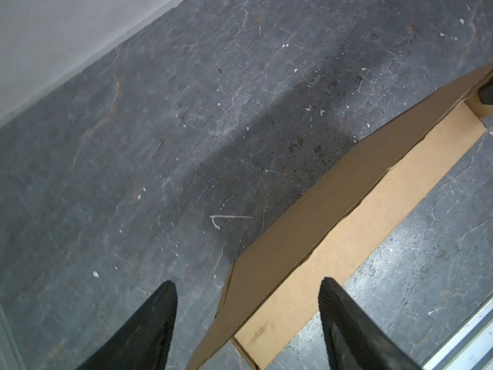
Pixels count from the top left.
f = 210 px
Operator: In which lateral direction, left or right, does the cardboard located at [337, 224] sit relative to the gripper?
a) left b) right
Robot: b)
Operator: With 10 centimeters more along my pointing direction, would I still be short of the cardboard located at [337, 224]?
a) Yes b) No
Robot: b)
